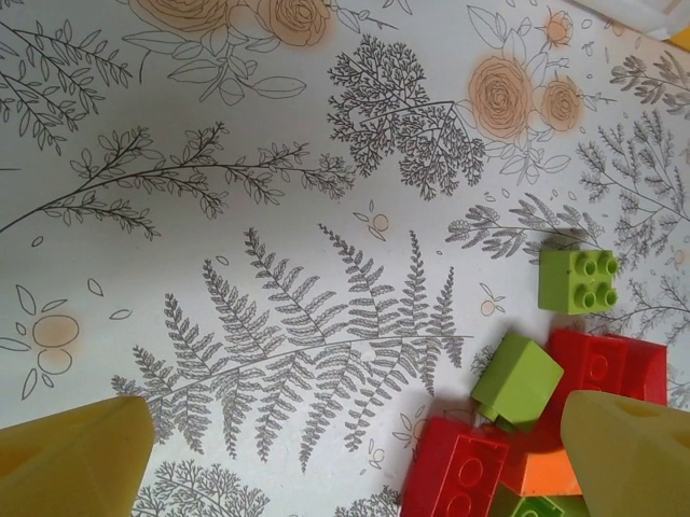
Prompt: Check which of the spot at pixel (x=79, y=205) and the worktop seen at (x=270, y=217) is farther from the camera.
Response: the worktop seen at (x=270, y=217)

Prompt: Need depth of the spot at pixel (x=428, y=181) from the camera. (in m) No need to be exact.
Response: 0.19 m

Prompt: What is the depth value of the spot at pixel (x=295, y=318) in m? No need to be exact.
Response: 0.17 m

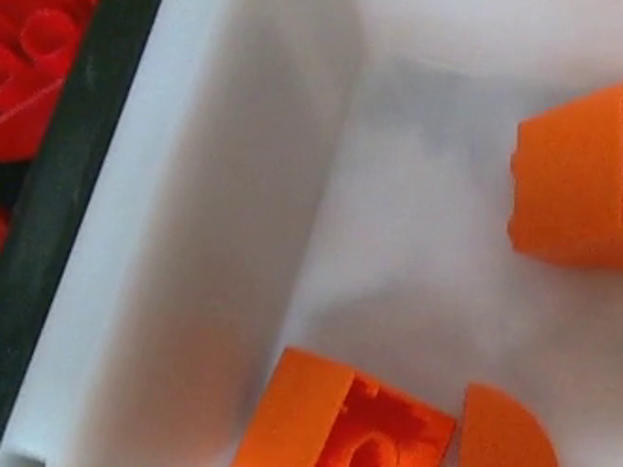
Prompt: Check which of the white bin seen at (x=259, y=201) and the spot at pixel (x=102, y=310) is farther from the camera.
Response: the white bin seen at (x=259, y=201)

Prompt: Need depth of the spot at pixel (x=160, y=158) from the camera. (in m) No need to be exact.
Response: 0.11 m

Prompt: What is the depth value of the black bin seen at (x=89, y=182) in m? No need to be exact.
Response: 0.11 m

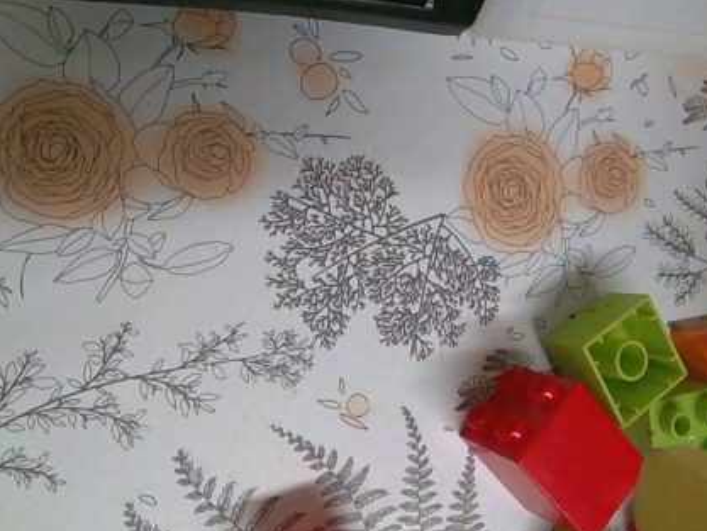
Prompt: Check which of the red plastic brick seen at (x=551, y=453) and the spot at pixel (x=631, y=173) is farther from the camera.
Response: the spot at pixel (x=631, y=173)

Prompt: Need depth of the spot at pixel (x=494, y=21) from the camera. (in m) No need to be exact.
Response: 0.19 m

Prompt: What is the depth value of the spot at pixel (x=168, y=11) in m? No need to be exact.
Response: 0.19 m

